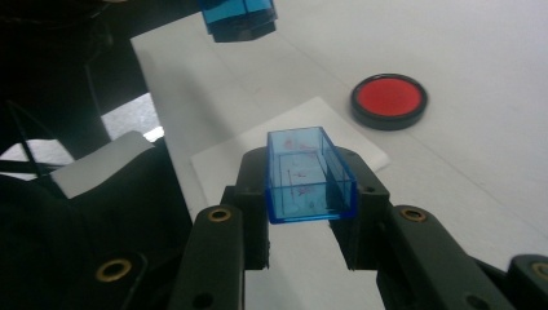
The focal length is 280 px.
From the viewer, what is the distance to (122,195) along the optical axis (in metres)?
0.27

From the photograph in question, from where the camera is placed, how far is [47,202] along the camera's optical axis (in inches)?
10.44

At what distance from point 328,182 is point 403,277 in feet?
0.10

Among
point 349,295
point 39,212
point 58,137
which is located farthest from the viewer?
point 58,137

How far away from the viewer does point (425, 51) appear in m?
0.32

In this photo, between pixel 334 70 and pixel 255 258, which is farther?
pixel 334 70

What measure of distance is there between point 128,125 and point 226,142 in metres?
1.35

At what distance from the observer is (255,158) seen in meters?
0.10

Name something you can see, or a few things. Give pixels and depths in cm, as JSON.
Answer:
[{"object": "stamp", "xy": [238, 14], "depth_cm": 16.3}]

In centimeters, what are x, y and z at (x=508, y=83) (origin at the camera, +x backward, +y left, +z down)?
(-26.1, -22.0, -6.7)

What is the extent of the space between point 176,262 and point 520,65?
0.35 meters

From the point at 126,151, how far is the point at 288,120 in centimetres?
20.8

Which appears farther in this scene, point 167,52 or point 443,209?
point 167,52

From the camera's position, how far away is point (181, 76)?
381mm

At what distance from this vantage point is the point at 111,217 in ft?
0.83

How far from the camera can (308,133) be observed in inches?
5.01

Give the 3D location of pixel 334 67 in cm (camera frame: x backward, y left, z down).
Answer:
(-32.8, -7.1, -10.1)

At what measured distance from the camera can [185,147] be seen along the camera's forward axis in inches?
11.47
